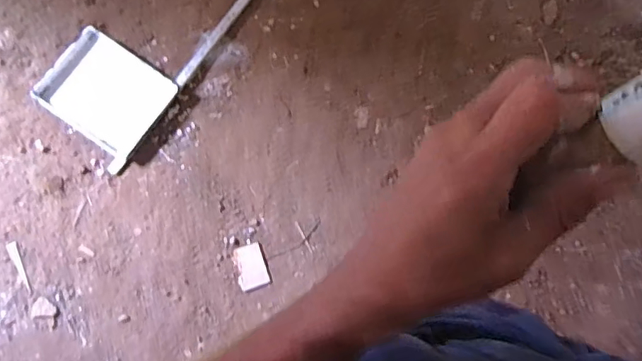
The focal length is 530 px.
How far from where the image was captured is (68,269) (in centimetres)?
157.2

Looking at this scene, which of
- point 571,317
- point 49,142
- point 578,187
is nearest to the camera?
point 578,187

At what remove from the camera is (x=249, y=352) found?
0.352 meters

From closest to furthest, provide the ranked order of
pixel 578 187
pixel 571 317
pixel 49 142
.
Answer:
pixel 578 187 < pixel 571 317 < pixel 49 142

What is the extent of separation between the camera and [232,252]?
1.560m

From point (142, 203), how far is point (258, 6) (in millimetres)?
725

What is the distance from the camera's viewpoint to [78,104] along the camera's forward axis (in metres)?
1.663

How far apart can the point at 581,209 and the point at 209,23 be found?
65.23 inches

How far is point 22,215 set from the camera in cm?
160.8

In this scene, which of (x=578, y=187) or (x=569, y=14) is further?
(x=569, y=14)

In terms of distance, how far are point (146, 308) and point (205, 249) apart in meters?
0.236

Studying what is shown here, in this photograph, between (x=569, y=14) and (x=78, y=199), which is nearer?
(x=78, y=199)

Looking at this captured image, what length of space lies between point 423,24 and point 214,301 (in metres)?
1.110

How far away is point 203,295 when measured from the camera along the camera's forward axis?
1.547 meters

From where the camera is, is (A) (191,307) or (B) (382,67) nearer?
(A) (191,307)

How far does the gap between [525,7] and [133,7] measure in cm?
132.0

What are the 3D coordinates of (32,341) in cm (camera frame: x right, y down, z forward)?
(-82.1, 45.7, 150.5)

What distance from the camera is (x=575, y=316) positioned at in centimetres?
150.8

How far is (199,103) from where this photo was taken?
165.4cm

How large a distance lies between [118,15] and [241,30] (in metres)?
0.422

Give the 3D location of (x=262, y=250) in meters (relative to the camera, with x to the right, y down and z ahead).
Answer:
(-0.172, 0.205, 1.560)

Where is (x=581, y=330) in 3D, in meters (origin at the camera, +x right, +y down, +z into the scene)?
(0.737, 0.425, 1.497)

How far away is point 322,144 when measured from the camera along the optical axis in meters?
1.625
